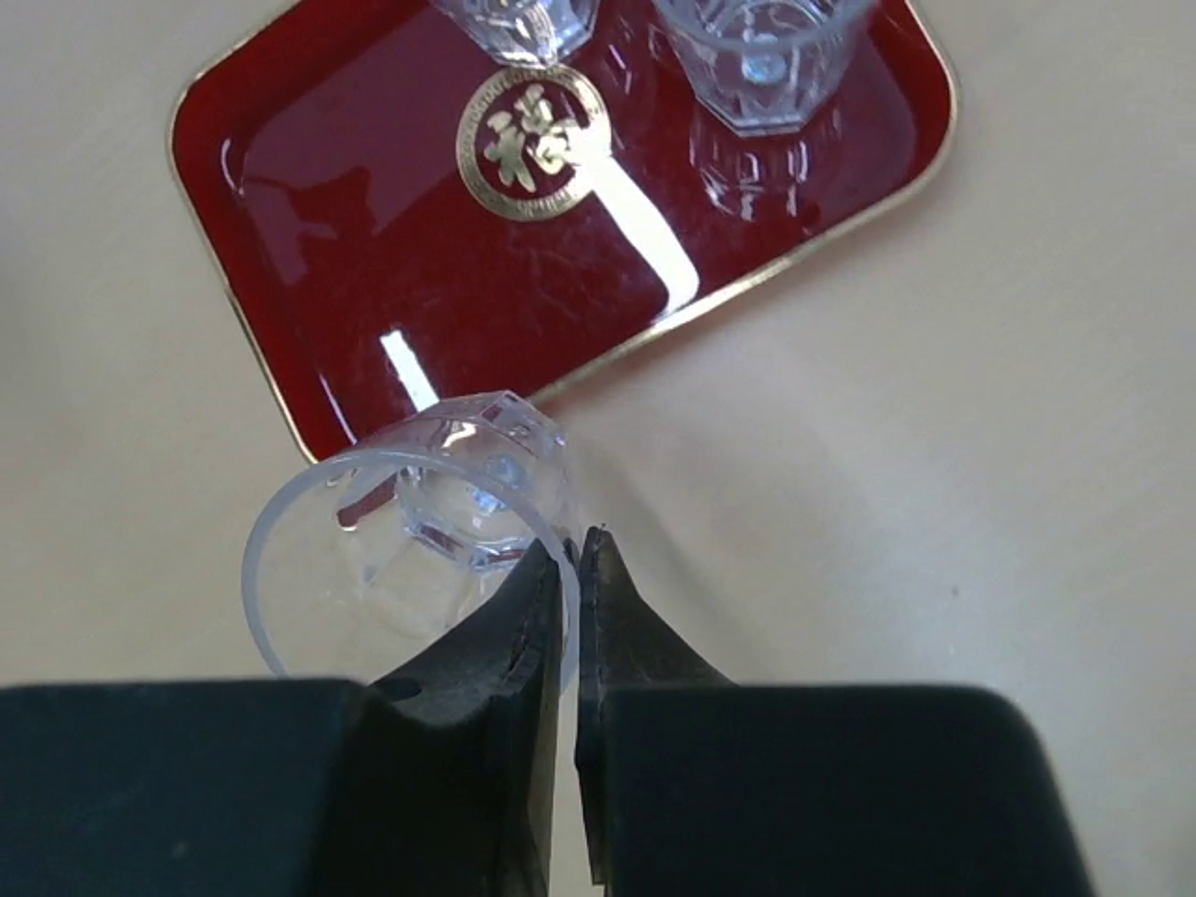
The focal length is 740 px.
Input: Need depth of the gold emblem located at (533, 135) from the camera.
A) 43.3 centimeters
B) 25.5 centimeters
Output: B
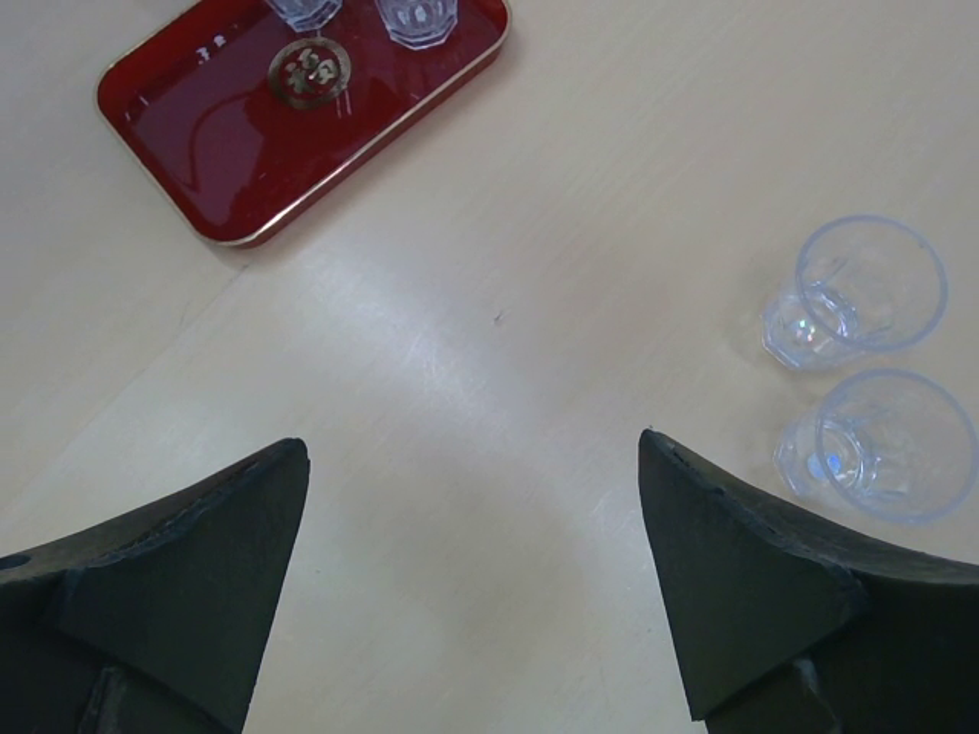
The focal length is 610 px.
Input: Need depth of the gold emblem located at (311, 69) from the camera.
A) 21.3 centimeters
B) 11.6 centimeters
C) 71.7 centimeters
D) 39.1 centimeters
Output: D
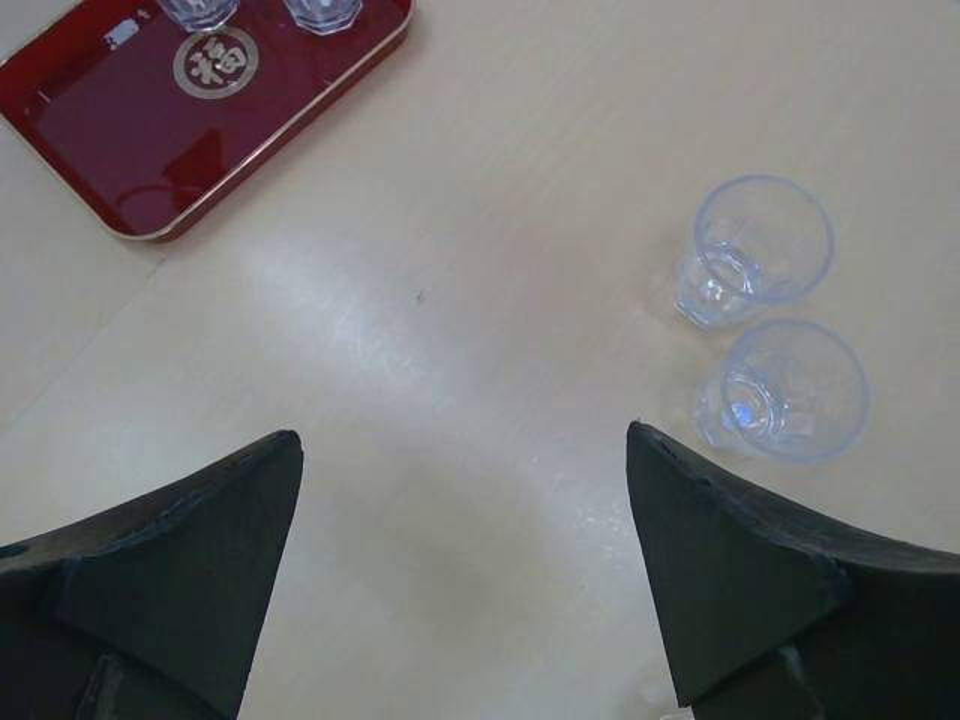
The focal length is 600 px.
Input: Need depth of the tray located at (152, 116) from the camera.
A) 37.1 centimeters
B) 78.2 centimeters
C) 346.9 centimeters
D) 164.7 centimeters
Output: A
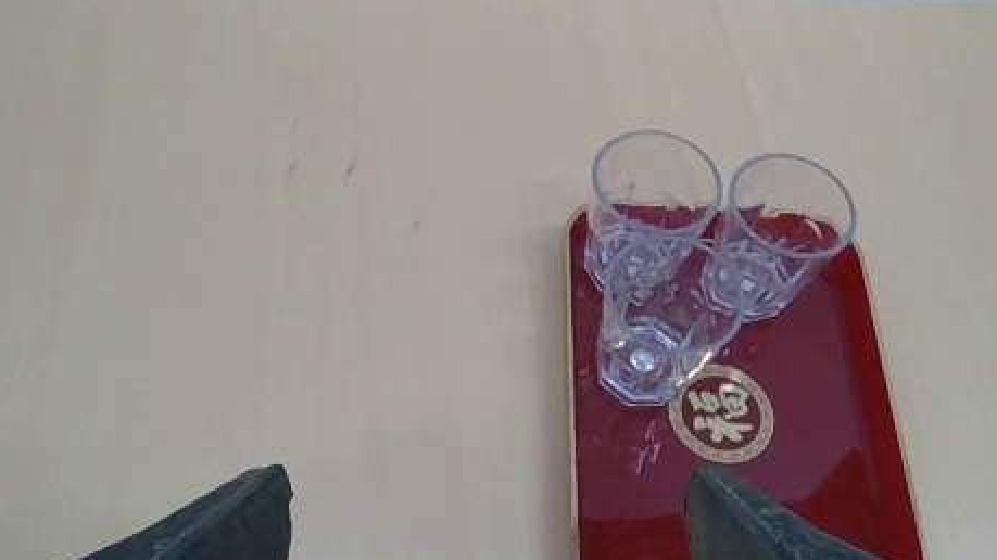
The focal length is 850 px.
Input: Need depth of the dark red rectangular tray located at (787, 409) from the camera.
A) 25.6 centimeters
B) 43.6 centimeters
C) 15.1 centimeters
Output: B
